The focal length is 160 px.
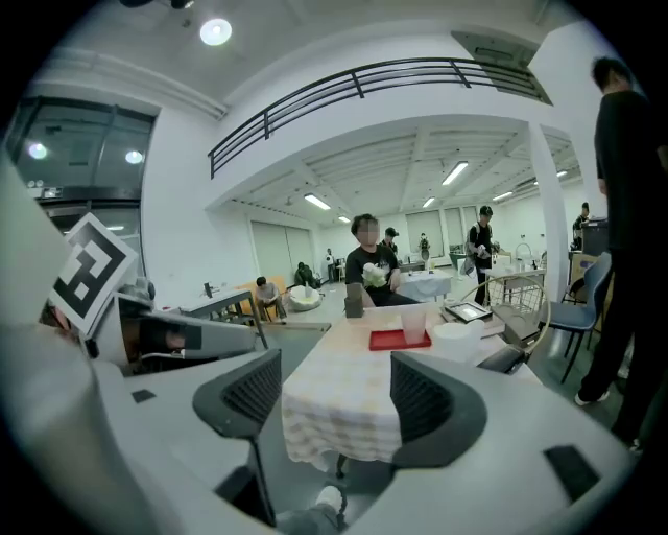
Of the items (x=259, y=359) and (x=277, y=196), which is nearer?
(x=259, y=359)

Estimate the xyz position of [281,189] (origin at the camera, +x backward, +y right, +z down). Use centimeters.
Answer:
(-301.4, -113.2, -174.3)

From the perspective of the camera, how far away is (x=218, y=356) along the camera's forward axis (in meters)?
0.108

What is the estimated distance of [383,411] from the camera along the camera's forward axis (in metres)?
0.237

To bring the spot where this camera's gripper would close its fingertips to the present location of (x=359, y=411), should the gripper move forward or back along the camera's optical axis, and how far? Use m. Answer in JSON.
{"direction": "forward", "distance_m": 0.143}

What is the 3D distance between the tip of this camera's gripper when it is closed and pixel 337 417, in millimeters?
278

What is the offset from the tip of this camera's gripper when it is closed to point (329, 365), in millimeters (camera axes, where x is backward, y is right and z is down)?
(-315, -9, 219)

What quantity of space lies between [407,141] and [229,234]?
3732mm

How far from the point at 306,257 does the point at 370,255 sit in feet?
14.527

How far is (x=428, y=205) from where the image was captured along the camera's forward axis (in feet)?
15.824

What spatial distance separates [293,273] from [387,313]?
14.592 feet

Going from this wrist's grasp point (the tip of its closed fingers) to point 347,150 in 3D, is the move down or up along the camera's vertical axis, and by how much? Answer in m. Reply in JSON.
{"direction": "up", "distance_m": 2.011}

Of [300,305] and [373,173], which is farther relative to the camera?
[300,305]

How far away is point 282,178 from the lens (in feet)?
8.441

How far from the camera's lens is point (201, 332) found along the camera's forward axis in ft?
0.317

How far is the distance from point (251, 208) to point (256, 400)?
4.191 metres

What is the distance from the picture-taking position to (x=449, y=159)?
242.4cm

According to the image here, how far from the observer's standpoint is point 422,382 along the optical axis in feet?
0.187

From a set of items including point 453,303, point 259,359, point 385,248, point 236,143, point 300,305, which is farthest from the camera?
point 300,305

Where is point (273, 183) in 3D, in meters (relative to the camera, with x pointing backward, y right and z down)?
(-2.686, -1.171, -1.707)

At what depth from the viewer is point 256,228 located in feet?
11.906

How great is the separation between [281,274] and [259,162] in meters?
3.013

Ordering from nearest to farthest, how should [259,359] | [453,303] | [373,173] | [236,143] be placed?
1. [259,359]
2. [453,303]
3. [236,143]
4. [373,173]

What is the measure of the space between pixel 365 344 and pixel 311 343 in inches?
64.41

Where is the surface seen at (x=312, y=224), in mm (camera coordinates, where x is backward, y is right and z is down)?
(-5559, -811, -1745)

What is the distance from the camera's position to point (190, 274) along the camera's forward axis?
2.075m
